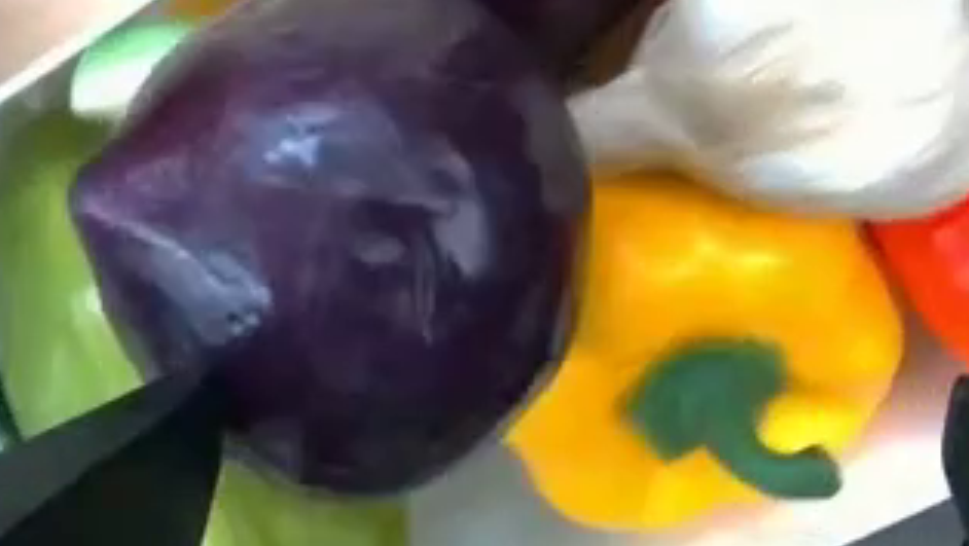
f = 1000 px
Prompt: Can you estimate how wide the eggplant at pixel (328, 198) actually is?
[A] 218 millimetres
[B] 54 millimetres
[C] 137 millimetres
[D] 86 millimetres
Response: B

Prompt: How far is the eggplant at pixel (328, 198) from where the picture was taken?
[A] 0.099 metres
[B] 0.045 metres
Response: A

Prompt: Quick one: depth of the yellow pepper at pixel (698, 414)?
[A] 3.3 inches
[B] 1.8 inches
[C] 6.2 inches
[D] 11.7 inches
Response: C

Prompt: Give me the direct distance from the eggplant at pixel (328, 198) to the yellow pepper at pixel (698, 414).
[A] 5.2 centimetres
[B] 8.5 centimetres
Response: B

